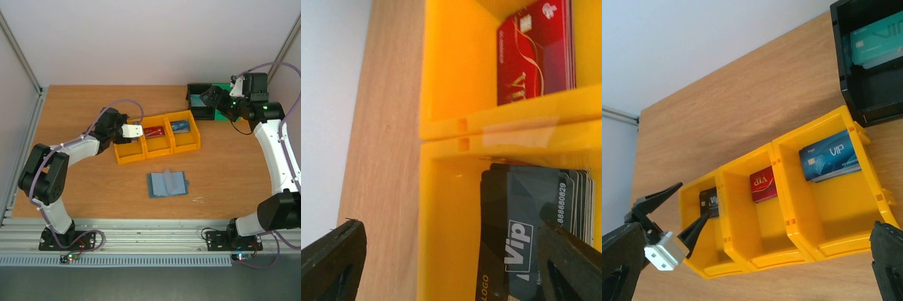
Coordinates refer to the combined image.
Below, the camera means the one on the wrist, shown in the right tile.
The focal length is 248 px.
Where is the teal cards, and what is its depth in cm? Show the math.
Location: (888, 38)
Endpoints: (881, 19), (896, 57)
Size in pixels = √((896 - 881)² + (57 - 19)²) = 41 px
Physical size ≈ 5.9 cm
Depth = focal length · physical size / size in pixels = 248 · 5.9 / 41 = 35.7 cm
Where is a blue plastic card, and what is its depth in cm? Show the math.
Location: (830, 160)
Endpoints: (822, 139), (834, 176)
Size in pixels = √((834 - 822)² + (176 - 139)²) = 39 px
Physical size ≈ 5.8 cm
Depth = focal length · physical size / size in pixels = 248 · 5.8 / 39 = 36.9 cm
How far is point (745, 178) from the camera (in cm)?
46.8
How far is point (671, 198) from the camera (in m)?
0.641
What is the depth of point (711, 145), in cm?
58.1
